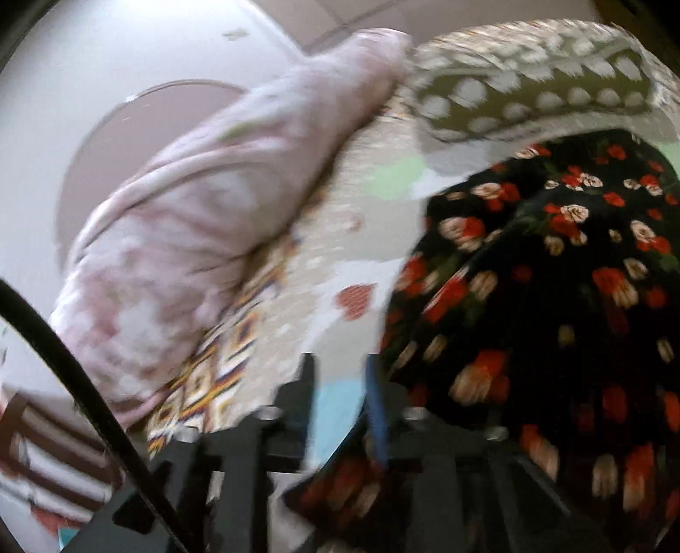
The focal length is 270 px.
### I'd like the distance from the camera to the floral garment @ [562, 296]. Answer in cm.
8.4 cm

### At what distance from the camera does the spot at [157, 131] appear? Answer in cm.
93.1 cm

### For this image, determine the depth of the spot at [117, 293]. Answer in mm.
329 mm

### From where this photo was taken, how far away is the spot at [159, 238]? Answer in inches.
12.8 in

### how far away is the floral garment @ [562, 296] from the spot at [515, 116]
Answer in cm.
28.3 cm

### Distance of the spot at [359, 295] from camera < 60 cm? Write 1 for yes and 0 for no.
1

